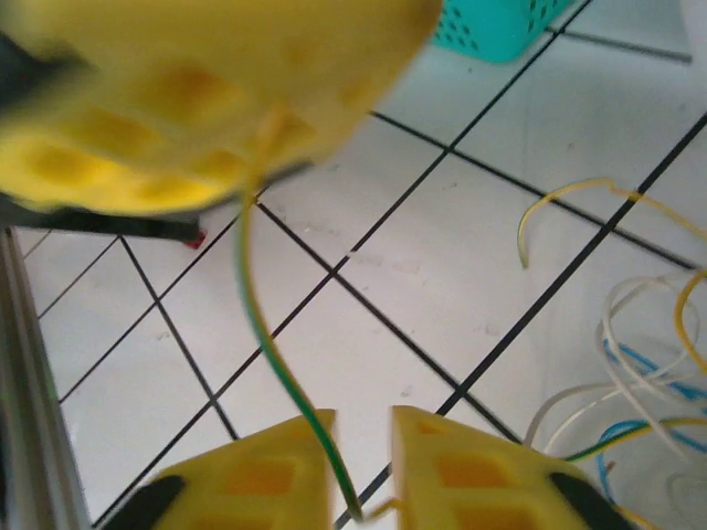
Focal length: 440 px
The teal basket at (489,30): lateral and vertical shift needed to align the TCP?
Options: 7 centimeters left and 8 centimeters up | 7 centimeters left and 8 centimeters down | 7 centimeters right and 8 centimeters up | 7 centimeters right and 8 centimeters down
7 centimeters right and 8 centimeters up

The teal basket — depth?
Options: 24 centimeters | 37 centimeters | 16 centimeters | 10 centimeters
24 centimeters

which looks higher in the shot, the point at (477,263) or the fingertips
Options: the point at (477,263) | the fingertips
the point at (477,263)

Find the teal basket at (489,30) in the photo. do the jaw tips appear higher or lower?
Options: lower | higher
lower

